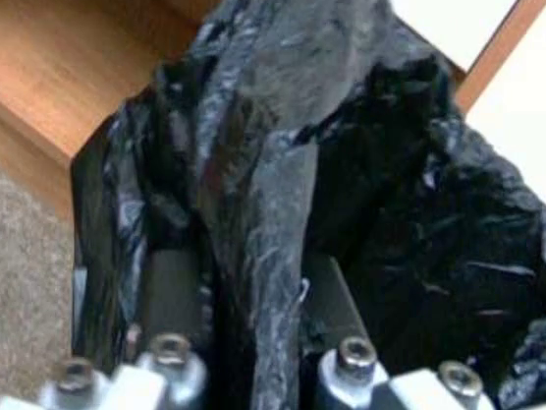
> Determine whether pixel (15, 188) is located at a distance greater than 80 centimeters from the camera. Format: JSON
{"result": false}
> Find the distance between the black bag at (274, 304) and pixel (190, 240). In centimetres, please. Format: JSON
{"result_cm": 4}
> At what distance from the camera does the black bag at (274, 304) appear? In centimetres, please. Format: JSON
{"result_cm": 9}
> Work out how far pixel (190, 240) is from the camera's viewpoint. In centimetres, please. Format: JSON
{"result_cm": 12}
> Is pixel (506, 37) in front of pixel (171, 211), as seen from the camera? Format: JSON
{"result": false}
> How much farther than pixel (422, 402) is pixel (447, 35) from the camera? In centimetres, please. Format: JSON
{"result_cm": 22}
> Give me the range from the camera to pixel (16, 157). In centimetres, please. Format: JSON
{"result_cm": 42}
